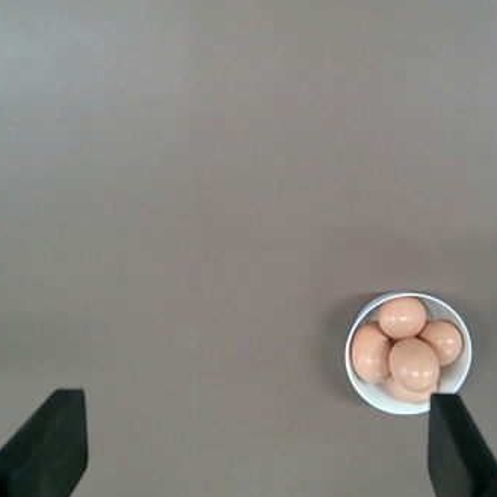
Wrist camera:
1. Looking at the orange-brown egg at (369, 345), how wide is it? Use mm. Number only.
35
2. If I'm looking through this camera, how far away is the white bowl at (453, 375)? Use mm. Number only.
550
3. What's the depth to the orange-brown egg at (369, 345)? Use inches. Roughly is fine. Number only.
21
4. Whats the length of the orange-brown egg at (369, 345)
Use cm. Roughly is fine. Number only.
5
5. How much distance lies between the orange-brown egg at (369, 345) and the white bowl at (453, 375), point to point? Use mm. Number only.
86
